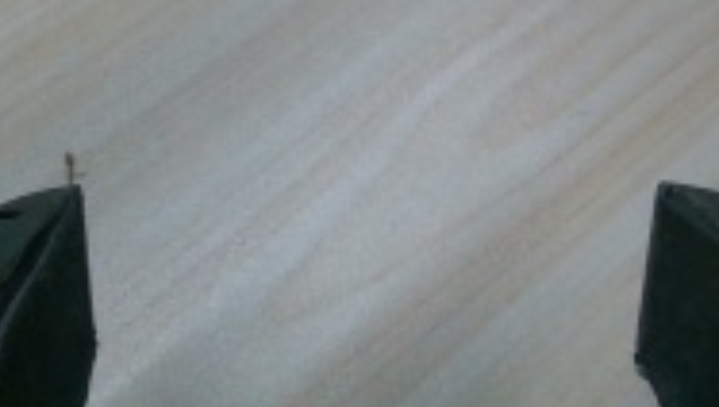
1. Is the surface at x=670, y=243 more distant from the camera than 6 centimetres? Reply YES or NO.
YES
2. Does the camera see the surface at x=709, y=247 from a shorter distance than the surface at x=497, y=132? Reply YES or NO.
YES
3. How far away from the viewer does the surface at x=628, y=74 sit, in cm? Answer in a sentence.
The surface at x=628, y=74 sits 15.8 centimetres from the camera.
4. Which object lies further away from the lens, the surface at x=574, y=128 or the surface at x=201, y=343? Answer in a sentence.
Comparing the surface at x=201, y=343 and the surface at x=574, y=128, the more distant object is the surface at x=574, y=128.
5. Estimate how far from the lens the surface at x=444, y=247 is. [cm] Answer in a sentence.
Relative to the camera, the surface at x=444, y=247 sits at a depth of 13.7 centimetres.
